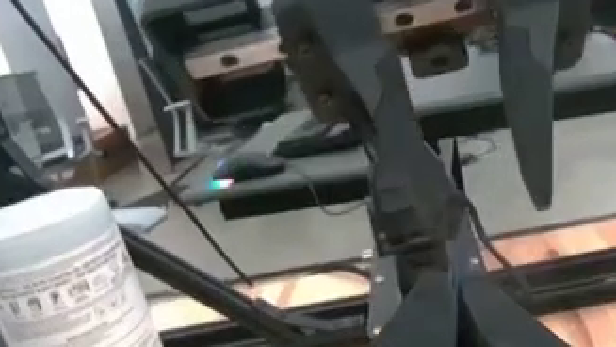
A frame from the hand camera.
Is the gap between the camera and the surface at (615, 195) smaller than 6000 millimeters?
Yes.
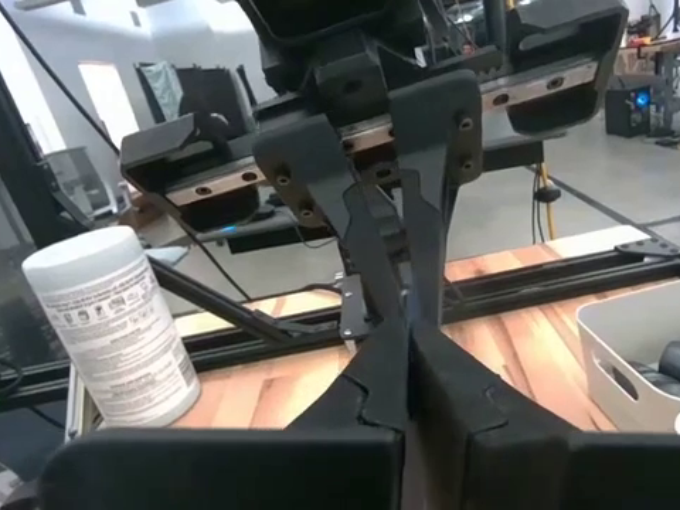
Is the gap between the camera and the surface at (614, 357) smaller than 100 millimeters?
No.
